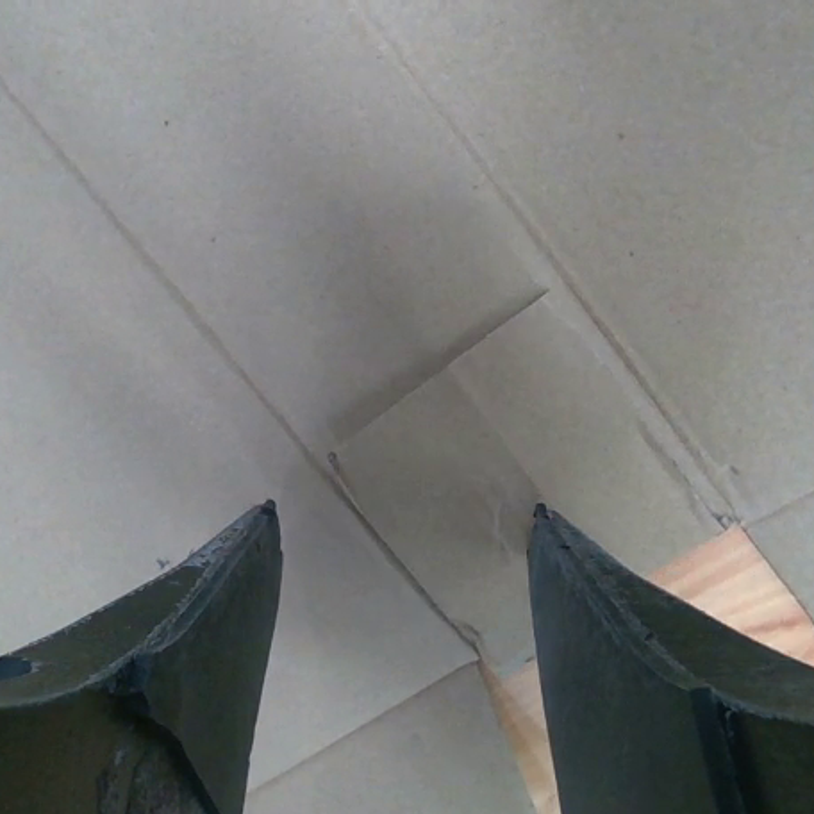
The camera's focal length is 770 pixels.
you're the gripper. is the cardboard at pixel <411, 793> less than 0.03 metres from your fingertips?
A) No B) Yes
A
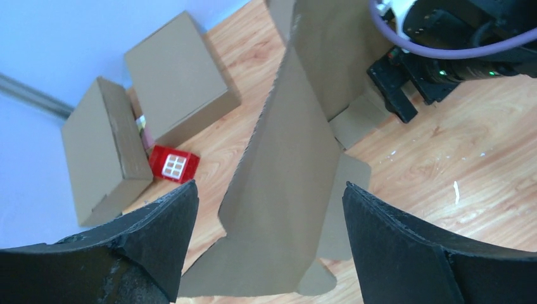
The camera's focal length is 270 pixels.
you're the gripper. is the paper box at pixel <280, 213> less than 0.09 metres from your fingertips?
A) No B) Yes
A
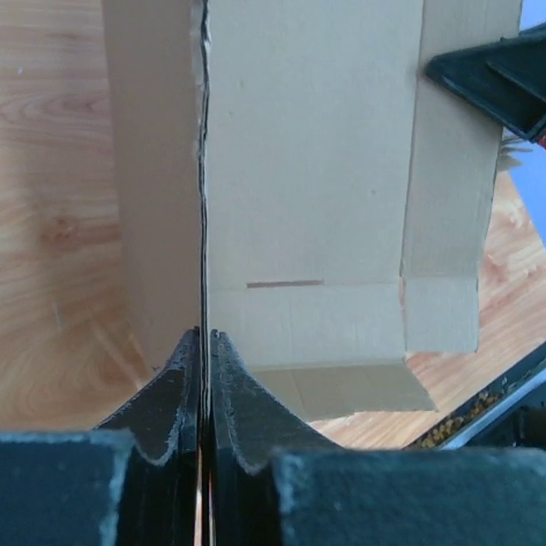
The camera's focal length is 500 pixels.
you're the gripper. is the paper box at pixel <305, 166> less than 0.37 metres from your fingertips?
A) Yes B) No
A
